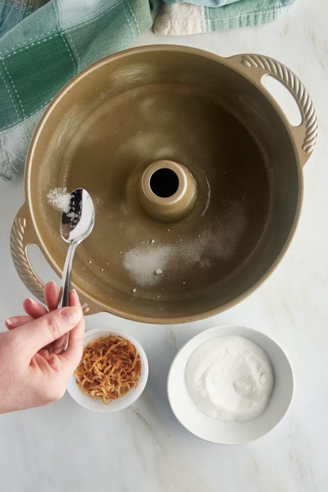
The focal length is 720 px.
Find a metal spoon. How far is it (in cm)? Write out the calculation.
Location: (74, 237)
Edges: (55, 352), (81, 188)
Size in the image = √((81 - 55)² + (352 - 188)²) = 166 px
Physical size ≈ 14.5 cm
Depth = focal length × physical size / size in the image = 720 × 14.5 / 166 = 62.9 cm
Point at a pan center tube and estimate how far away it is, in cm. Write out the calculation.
Location: (167, 190)
Edges: (155, 162), (179, 219)
Size in the image = √((179 - 155)² + (219 - 162)²) = 62 px
Physical size ≈ 5.6 cm
Depth = focal length × physical size / size in the image = 720 × 5.6 / 62 = 65.0 cm
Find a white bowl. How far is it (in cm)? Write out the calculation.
Location: (234, 426)
Edges: (169, 404), (292, 378)
Size in the image = √((292 - 169)² + (404 - 378)²) = 126 px
Physical size ≈ 11.8 cm
Depth = focal length × physical size / size in the image = 720 × 11.8 / 126 = 67.4 cm
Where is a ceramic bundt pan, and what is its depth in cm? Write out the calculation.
Location: (169, 180)
Edges: (27, 287), (300, 82)
Size in the image = √((300 - 27)² + (287 - 82)²) = 341 px
Physical size ≈ 30.7 cm
Depth = focal length × physical size / size in the image = 720 × 30.7 / 341 = 64.8 cm
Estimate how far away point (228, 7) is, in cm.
66.9
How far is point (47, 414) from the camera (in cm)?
69.3
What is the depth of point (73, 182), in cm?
65.0
